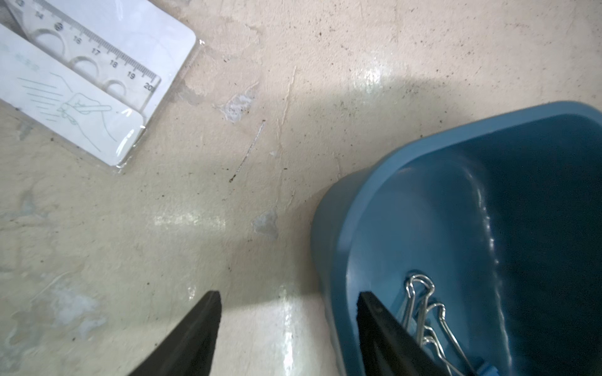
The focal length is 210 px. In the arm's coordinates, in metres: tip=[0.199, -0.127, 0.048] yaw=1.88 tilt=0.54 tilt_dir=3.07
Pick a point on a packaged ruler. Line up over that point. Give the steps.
Packaged ruler: at (84, 75)
Going straight down, the gripper lands at: (282, 272)
Offset right in the picture ≈ -0.099 m
Offset up in the picture ≈ 0.101 m
Picture right, in the arm's axes = (cos(yaw), sin(yaw)) = (cos(1.88), sin(1.88)) = (-0.304, 0.953)
Picture up, in the arm's axes = (-sin(yaw), cos(yaw)) = (-0.953, -0.304)
Move = offset right × picture right + offset up × picture up = -0.099 × (-0.304, 0.953) + 0.101 × (-0.953, -0.304) = (-0.066, -0.125) m
Goal = tip + move = (0.199, -0.127) + (-0.066, -0.125) = (0.133, -0.252) m
Distance to move = √((-0.066)² + (-0.125)²) = 0.141 m
Lined up before moving (within 0.02 m)? 0.141 ≥ 0.02, so no
